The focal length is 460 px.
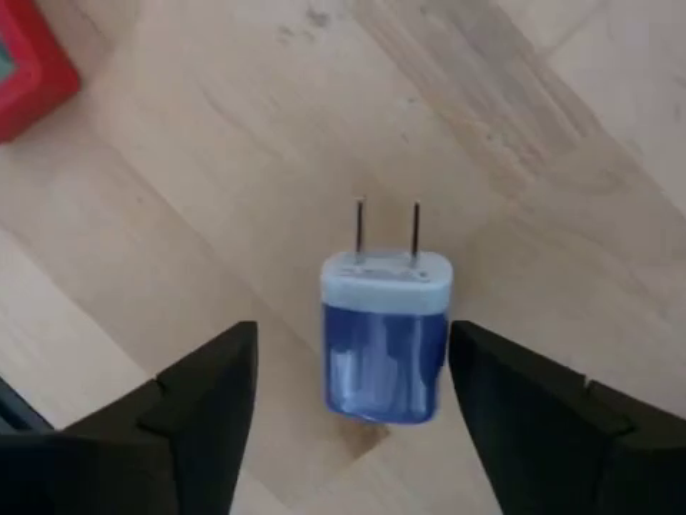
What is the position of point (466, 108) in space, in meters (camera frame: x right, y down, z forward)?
(0.030, -0.037, 0.116)

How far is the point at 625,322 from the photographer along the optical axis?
4.96 inches

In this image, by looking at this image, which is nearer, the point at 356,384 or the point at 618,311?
the point at 356,384

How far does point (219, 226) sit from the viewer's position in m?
0.129

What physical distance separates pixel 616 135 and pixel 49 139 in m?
0.151

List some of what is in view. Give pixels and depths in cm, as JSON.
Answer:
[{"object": "blue wall plug", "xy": [385, 336], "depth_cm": 9.6}]

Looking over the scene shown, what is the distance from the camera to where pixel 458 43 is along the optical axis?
113 millimetres

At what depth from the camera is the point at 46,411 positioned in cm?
15.0

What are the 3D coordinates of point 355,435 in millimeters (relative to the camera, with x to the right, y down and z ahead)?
(3, 55, 141)

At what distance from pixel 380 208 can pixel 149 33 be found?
77 mm

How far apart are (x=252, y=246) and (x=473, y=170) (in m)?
0.063

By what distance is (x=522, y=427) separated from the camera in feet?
0.255

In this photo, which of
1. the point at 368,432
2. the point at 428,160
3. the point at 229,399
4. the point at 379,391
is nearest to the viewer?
the point at 229,399

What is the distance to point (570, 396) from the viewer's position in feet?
0.229

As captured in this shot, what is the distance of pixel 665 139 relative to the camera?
4.51 inches

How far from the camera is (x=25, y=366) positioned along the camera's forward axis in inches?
5.76

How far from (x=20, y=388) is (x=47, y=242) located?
5.5cm

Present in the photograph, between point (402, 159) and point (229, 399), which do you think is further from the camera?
point (402, 159)
